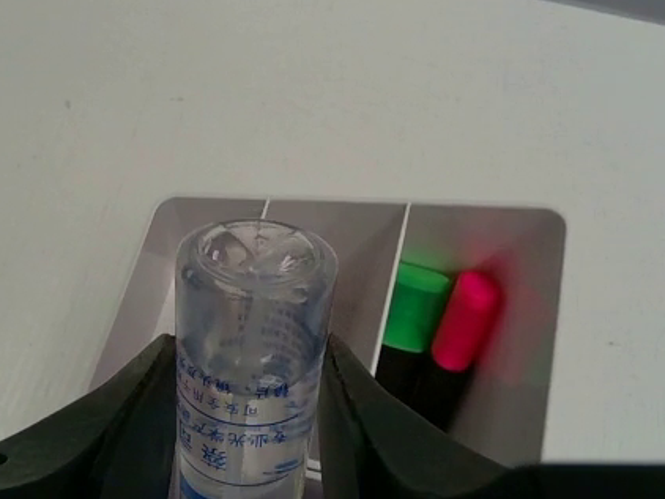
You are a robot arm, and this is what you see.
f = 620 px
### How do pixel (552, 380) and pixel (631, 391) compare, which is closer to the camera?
pixel (552, 380)

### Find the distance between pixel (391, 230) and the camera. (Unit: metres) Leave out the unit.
0.229

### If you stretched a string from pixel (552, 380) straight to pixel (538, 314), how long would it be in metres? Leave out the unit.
0.027

